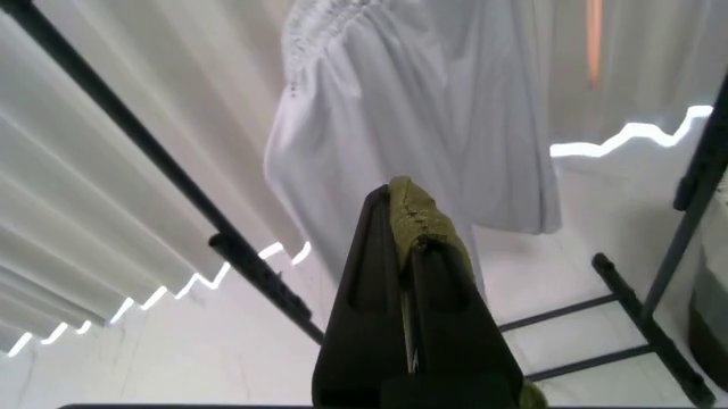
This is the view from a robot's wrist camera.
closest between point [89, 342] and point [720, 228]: point [720, 228]
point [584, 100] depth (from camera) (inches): 46
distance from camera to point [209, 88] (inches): 40
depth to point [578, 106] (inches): 47
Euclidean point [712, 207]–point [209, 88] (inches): 45
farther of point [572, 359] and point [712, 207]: point [572, 359]
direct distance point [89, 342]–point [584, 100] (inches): 83
